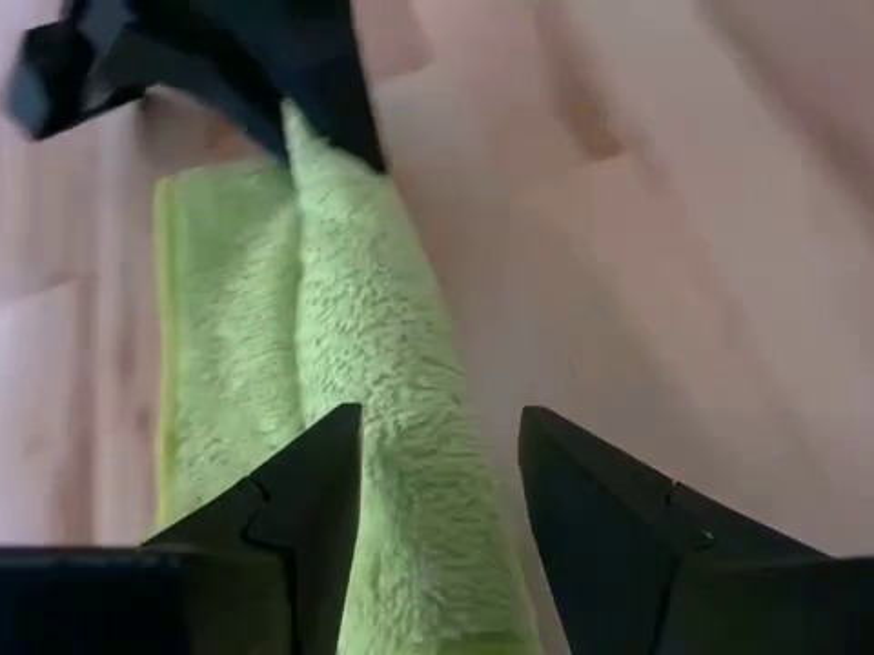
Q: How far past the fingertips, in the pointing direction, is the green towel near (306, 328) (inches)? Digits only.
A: 1.7
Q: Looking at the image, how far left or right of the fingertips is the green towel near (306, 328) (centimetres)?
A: left 3.3
